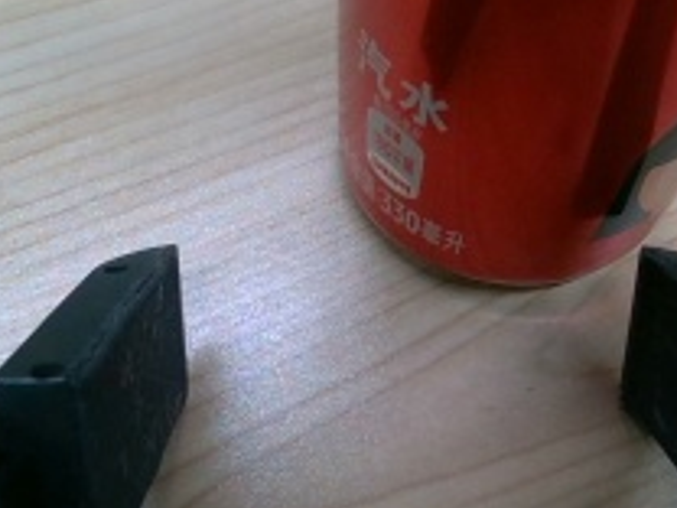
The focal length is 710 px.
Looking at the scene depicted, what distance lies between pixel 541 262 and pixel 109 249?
3.54 inches

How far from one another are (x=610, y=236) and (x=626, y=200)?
0.03 metres

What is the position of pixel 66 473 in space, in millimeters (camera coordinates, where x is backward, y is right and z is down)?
(-72, -28, 22)

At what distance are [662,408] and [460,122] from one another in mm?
54

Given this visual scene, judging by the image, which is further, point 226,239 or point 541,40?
point 226,239

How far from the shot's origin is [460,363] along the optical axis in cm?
14.4

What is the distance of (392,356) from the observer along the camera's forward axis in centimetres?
14.4

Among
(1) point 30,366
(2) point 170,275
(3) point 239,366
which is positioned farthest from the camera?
(3) point 239,366

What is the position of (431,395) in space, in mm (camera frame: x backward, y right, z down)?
(-140, 18, 28)

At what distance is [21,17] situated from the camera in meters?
0.18

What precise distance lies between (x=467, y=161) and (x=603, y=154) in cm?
2.2

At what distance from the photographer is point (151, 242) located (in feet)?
0.50

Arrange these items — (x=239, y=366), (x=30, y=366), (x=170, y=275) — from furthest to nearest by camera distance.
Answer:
(x=239, y=366), (x=170, y=275), (x=30, y=366)

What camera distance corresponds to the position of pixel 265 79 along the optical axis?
18.0 centimetres

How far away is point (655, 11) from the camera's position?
0.09 meters

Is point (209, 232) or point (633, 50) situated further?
point (209, 232)

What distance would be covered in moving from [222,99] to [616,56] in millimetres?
103

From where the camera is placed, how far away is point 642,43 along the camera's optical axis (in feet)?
0.31

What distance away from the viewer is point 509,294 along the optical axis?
0.15 meters

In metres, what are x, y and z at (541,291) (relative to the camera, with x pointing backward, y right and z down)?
(-0.155, 0.045, 0.008)

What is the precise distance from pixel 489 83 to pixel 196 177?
79mm

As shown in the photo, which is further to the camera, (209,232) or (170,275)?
(209,232)

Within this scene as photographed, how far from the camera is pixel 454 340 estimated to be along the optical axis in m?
0.15
